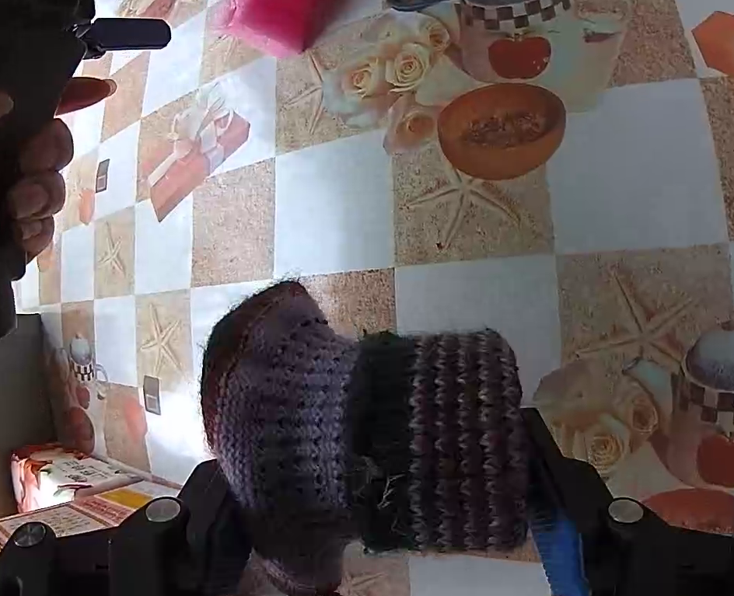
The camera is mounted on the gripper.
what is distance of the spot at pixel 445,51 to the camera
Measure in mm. ~187 mm
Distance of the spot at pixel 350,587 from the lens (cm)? ~21.4 cm
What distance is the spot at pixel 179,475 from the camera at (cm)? ~28.0 cm
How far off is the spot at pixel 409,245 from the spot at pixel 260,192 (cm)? ~9.2 cm
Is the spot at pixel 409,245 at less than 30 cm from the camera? yep
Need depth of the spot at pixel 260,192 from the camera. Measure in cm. ~24.1 cm
